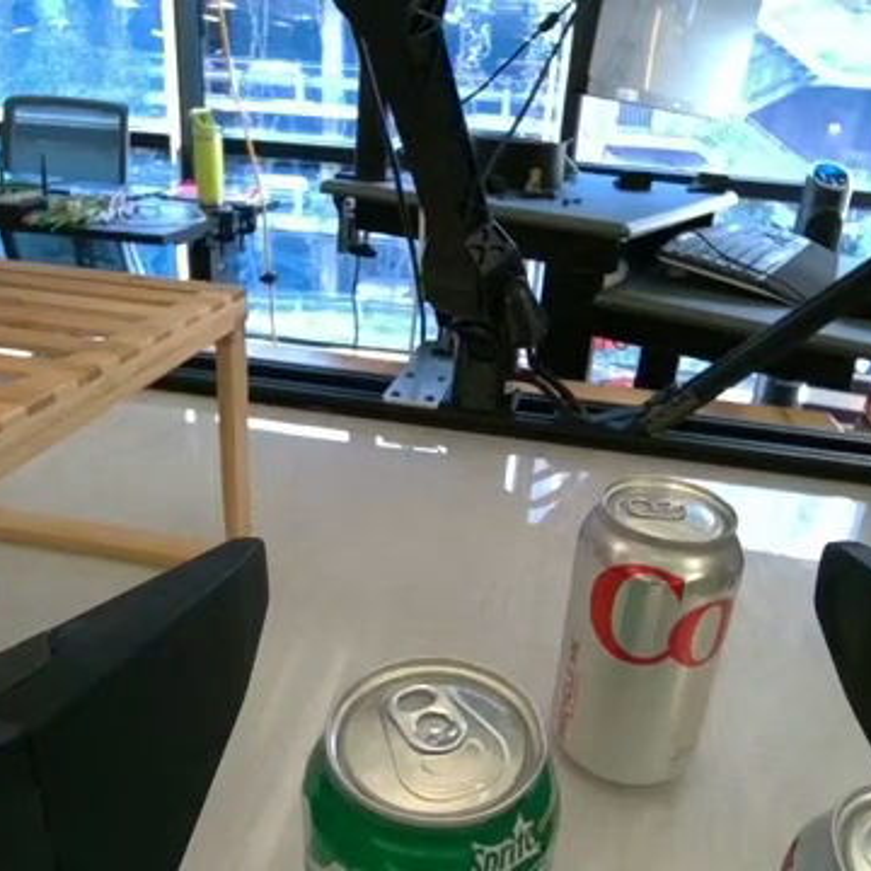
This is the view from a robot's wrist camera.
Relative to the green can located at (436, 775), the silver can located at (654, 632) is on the right in the image.
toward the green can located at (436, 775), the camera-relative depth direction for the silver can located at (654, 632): closer
